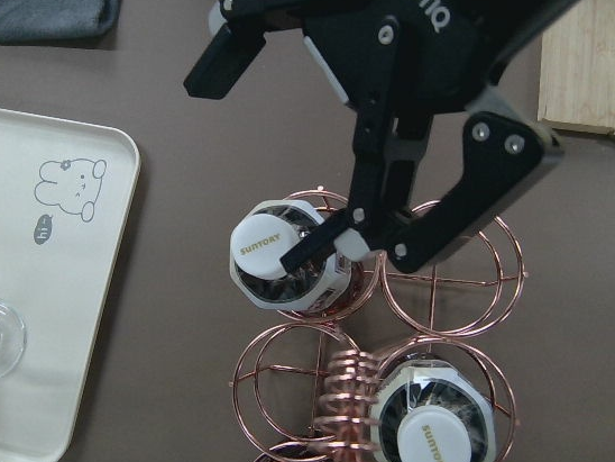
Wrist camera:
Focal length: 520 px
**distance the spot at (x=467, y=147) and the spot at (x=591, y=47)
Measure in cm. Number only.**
37.8

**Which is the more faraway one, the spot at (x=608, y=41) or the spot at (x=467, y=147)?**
spot at (x=608, y=41)

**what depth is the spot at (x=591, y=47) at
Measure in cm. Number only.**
46.0

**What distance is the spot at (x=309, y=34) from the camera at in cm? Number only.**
19.2

